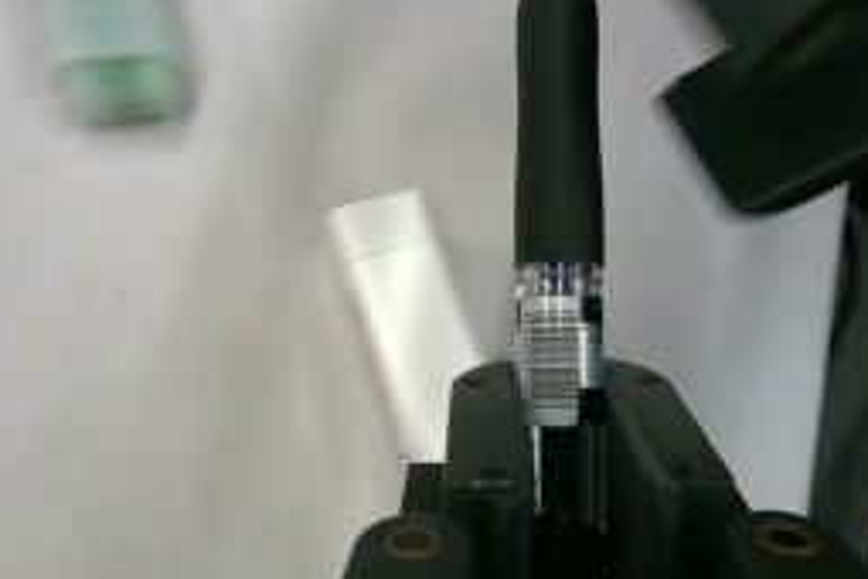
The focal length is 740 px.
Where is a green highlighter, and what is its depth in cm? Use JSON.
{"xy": [117, 39], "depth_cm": 14.1}
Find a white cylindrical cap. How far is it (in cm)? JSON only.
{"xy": [410, 304], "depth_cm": 14.1}
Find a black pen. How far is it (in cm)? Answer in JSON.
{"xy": [556, 168], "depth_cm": 8.9}
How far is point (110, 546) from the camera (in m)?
0.14
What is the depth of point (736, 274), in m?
0.19
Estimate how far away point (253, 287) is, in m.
0.15
